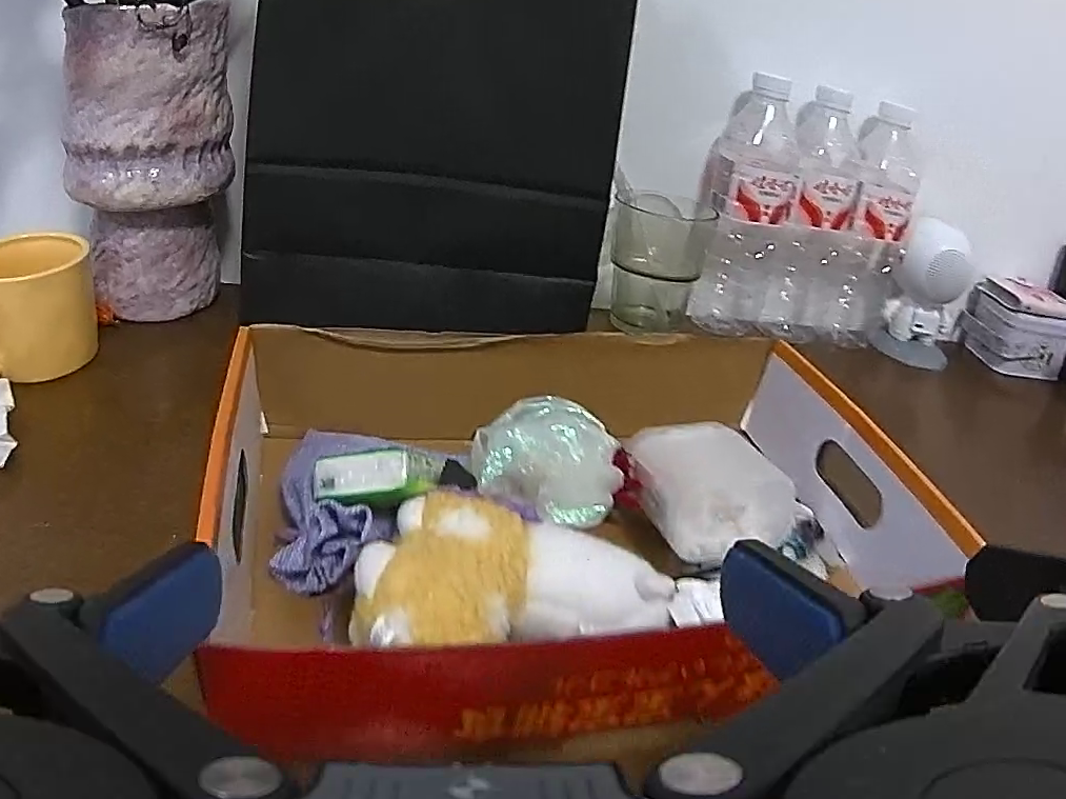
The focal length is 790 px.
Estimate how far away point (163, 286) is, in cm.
56.1
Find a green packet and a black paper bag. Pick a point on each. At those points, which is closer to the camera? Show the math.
Green packet: pixel (380, 478), depth ~ 32.7 cm
Black paper bag: pixel (438, 60), depth ~ 49.7 cm
Comparison: 32.7 < 49.7
Answer: green packet
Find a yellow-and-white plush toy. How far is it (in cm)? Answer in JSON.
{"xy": [467, 573], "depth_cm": 27.6}
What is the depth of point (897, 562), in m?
0.35
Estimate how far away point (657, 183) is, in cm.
65.6
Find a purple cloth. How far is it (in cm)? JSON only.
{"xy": [321, 554], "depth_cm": 32.5}
